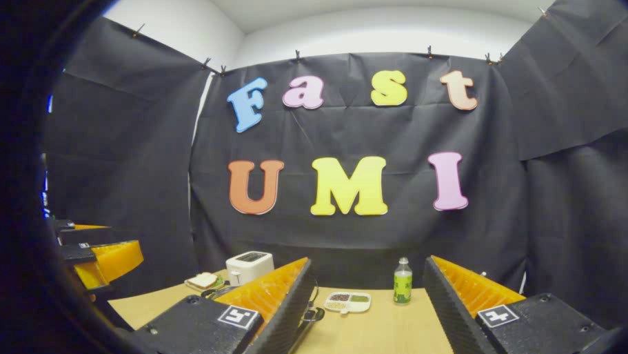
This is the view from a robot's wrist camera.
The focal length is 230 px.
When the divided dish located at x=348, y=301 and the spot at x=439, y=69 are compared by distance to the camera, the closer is the divided dish located at x=348, y=301.
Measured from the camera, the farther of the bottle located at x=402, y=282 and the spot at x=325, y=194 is the spot at x=325, y=194.
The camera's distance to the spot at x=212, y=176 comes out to one hundred thirteen centimetres.
